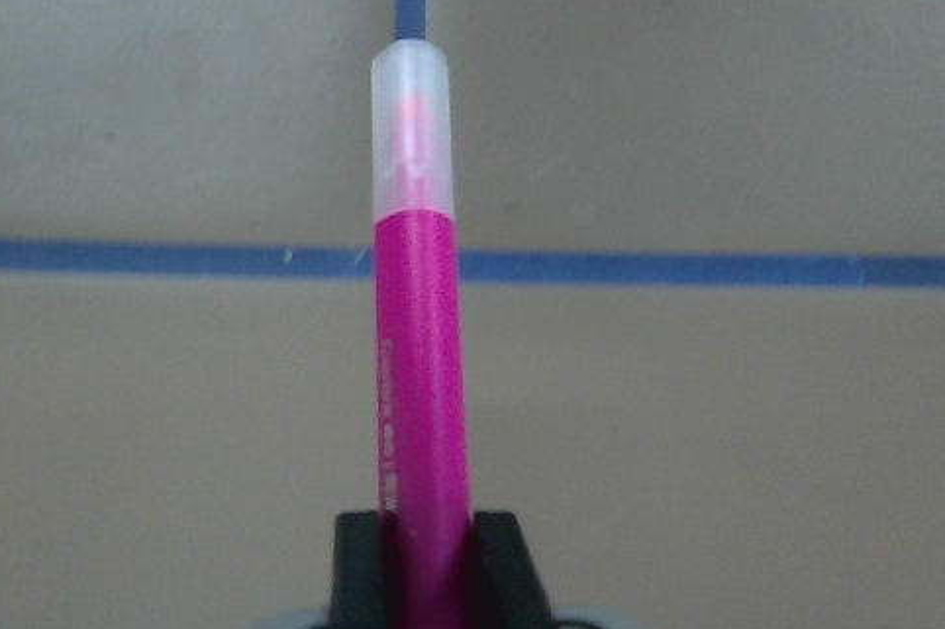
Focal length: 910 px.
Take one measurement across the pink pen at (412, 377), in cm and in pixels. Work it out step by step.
Actual span ≈ 1.4 cm
Edges: (379, 379), (461, 376)
Span in pixels = √((461 - 379)² + (379 - 376)²) = 82 px
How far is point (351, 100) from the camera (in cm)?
28.4
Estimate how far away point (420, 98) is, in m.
0.178
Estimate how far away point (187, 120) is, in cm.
28.3
